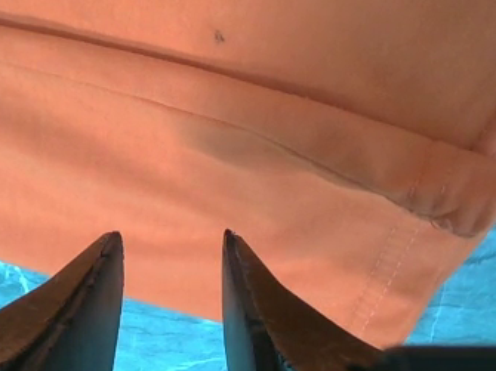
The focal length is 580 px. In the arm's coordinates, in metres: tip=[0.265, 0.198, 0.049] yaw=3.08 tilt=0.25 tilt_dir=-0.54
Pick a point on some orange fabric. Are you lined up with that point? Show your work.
Orange fabric: at (9, 43)
Where the gripper would land: (200, 156)
Gap right in the picture ≈ -0.053 m
Gap up in the picture ≈ 0.032 m
Picture right, in the arm's axes = (cos(yaw), sin(yaw)) = (cos(3.08), sin(3.08)) = (-0.998, 0.062)
Picture up, in the arm's axes = (-sin(yaw), cos(yaw)) = (-0.062, -0.998)
Move = gap right × picture right + gap up × picture up = -0.053 × (-0.998, 0.062) + 0.032 × (-0.062, -0.998) = (0.051, -0.035) m
Goal = tip + move = (0.265, 0.198) + (0.051, -0.035) = (0.316, 0.163) m
Length of the move = √(0.051² + (-0.035)²) = 0.062 m
Lined up (within 0.02 m)? 0.062 ≥ 0.02, so no
